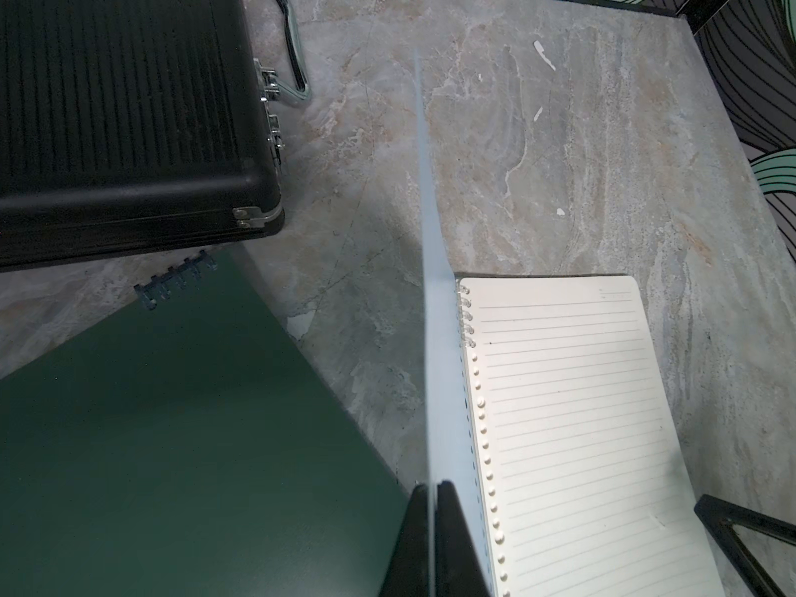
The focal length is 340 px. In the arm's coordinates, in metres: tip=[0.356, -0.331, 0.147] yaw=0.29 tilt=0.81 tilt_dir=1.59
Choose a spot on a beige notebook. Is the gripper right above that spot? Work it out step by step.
Beige notebook: pixel (594, 527)
Spot straight below the gripper: (377, 448)
Offset right in the image ≈ 0.158 m
Offset up in the image ≈ -0.054 m
Image right, in the arm's axes = (cos(yaw), sin(yaw)) = (cos(0.29), sin(0.29)) = (0.958, 0.286)
Image up, in the arm's axes = (-sin(yaw), cos(yaw)) = (-0.286, 0.958)
Move = offset right × image right + offset up × image up = 0.158 × (0.958, 0.286) + (-0.054) × (-0.286, 0.958) = (0.167, -0.007) m
Target = tip + move = (0.356, -0.331) + (0.167, -0.007) = (0.523, -0.338) m
Length of the move = √(0.167² + (-0.007)²) = 0.167 m
Lined up (within 0.02 m)? 0.167 ≥ 0.02, so no
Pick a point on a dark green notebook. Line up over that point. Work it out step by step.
Dark green notebook: pixel (169, 465)
Spot straight below the gripper: (377, 448)
Offset right in the image ≈ -0.114 m
Offset up in the image ≈ -0.006 m
Image right, in the arm's axes = (cos(yaw), sin(yaw)) = (cos(0.29), sin(0.29)) = (0.958, 0.286)
Image up, in the arm's axes = (-sin(yaw), cos(yaw)) = (-0.286, 0.958)
Move = offset right × image right + offset up × image up = -0.114 × (0.958, 0.286) + (-0.006) × (-0.286, 0.958) = (-0.107, -0.038) m
Target = tip + move = (0.356, -0.331) + (-0.107, -0.038) = (0.249, -0.369) m
Length of the move = √((-0.107)² + (-0.038)²) = 0.114 m
Already lined up (within 0.02 m)? 0.114 ≥ 0.02, so no
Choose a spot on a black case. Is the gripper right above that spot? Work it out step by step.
Black case: pixel (119, 156)
Spot straight below the gripper: (377, 448)
Offset right in the image ≈ -0.140 m
Offset up in the image ≈ 0.133 m
Image right, in the arm's axes = (cos(yaw), sin(yaw)) = (cos(0.29), sin(0.29)) = (0.958, 0.286)
Image up, in the arm's axes = (-sin(yaw), cos(yaw)) = (-0.286, 0.958)
Move = offset right × image right + offset up × image up = -0.140 × (0.958, 0.286) + 0.133 × (-0.286, 0.958) = (-0.172, 0.087) m
Target = tip + move = (0.356, -0.331) + (-0.172, 0.087) = (0.184, -0.244) m
Length of the move = √((-0.172)² + 0.087²) = 0.193 m
Lined up (within 0.02 m)? 0.193 ≥ 0.02, so no
